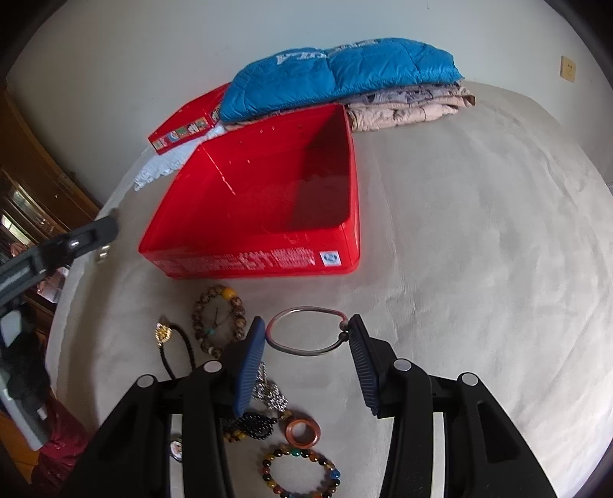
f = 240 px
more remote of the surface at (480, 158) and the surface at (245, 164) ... The surface at (245, 164).
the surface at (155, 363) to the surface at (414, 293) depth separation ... 34 millimeters.
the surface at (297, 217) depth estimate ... 276 millimeters.
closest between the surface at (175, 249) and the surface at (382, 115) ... The surface at (175, 249).
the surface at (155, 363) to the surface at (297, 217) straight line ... 254 millimeters.
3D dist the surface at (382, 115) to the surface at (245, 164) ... 245 millimeters.
